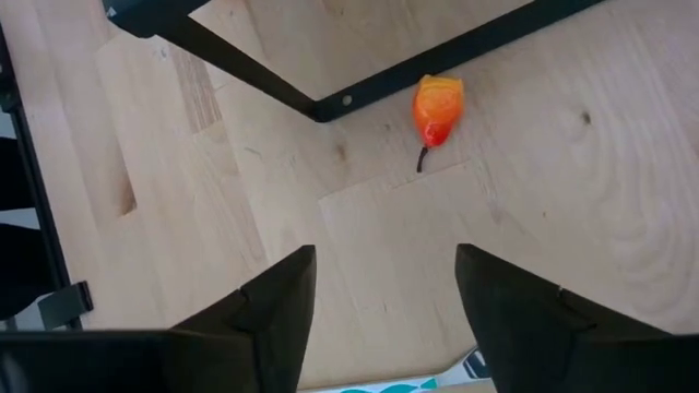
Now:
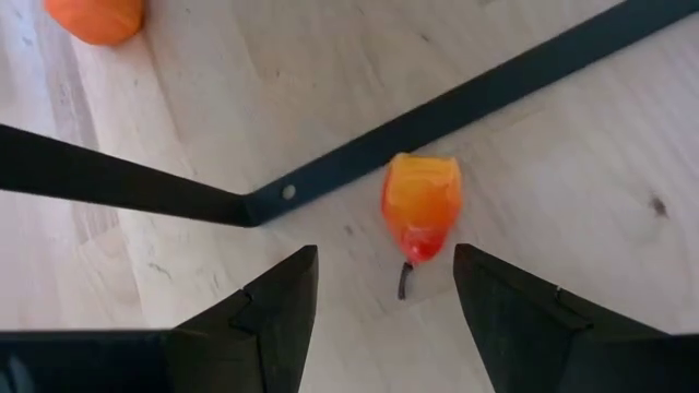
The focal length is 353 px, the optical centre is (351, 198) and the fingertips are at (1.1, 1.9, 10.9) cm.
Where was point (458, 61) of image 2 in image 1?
[471, 11]
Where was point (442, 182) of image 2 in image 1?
[452, 94]
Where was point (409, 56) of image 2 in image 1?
[437, 5]
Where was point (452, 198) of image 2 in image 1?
[458, 105]
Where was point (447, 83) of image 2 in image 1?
[461, 28]
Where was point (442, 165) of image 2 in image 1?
[453, 83]
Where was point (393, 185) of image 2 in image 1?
[421, 94]
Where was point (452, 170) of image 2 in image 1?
[459, 87]
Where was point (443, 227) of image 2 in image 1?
[450, 124]
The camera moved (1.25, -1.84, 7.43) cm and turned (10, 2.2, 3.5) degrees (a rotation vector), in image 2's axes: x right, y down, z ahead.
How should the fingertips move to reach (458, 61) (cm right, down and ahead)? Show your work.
Match in image 1: (471, 11)
Lens distortion: small, but the shift is too small to rely on once the turn is undone
Depth by eye ≈ 13.4 cm
Right of the camera = (x - centre x) × depth / focal length = (458 - 351) × 13.4 / 353 = 4.1 cm
Down from the camera = (y - centre y) × depth / focal length = (61 - 198) × 13.4 / 353 = -5.2 cm
Offset = (right, down, depth) - fingertips = (4.1, -5.2, 13.4) - (1.1, 1.9, 10.9) = (3.0, -7.1, 2.5) cm
Is that point where the fingertips would close? no
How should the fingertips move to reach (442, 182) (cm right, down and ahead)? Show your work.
Match in image 1: (452, 94)
Lens distortion: small
With the camera's turn undone = (452, 94) rotated by (-10, -2.2, -3.5) degrees = (430, 154)
Shift in y = 154 - 182 = -28 px
Pixels from centre = 154 - 198 = -44 px
Depth = (focal length × move down - pixels from centre × move ahead) / shift = (353 × (-1.84) - (-44) × 7.43) / (-28) = (-649.52 - (-326.92)) / (-28) = -322.6 / (-28) = 11.5 cm
Right of the camera = (x - centre x) × depth / focal length = (442 - 351) × 11.5 / 353 = 3.0 cm
Down from the camera = (y - centre y) × depth / focal length = (182 - 198) × 11.5 / 353 = -0.5 cm
Offset = (right, down, depth) - fingertips = (3.0, -0.5, 11.5) - (1.1, 1.9, 10.9) = (1.9, -2.4, 0.6) cm
Is that point where the fingertips would close? no
